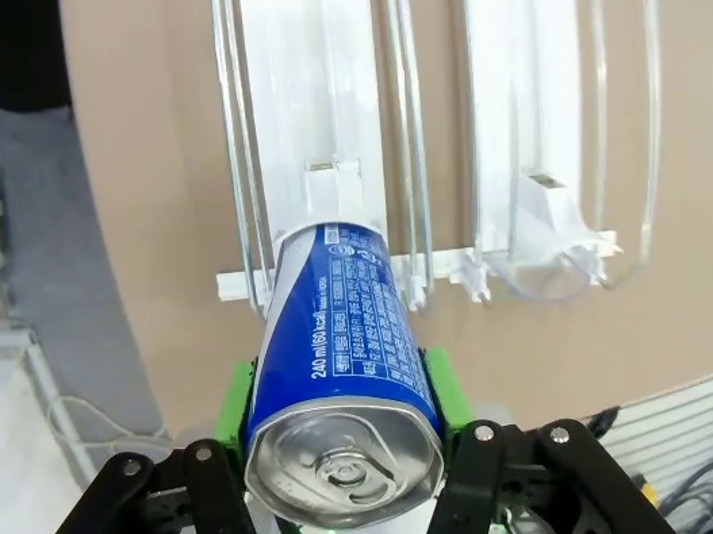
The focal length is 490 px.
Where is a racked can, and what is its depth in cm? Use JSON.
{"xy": [342, 441], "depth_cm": 10.7}
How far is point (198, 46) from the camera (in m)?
0.236
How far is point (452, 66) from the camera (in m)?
0.240
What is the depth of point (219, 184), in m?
0.262
